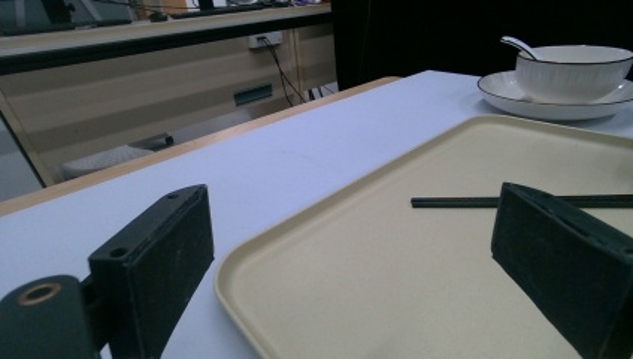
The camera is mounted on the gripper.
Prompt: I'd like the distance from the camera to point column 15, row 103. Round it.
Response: 41 in

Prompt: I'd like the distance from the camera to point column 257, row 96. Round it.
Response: 60 in

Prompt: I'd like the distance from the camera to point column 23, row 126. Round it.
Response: 42 in

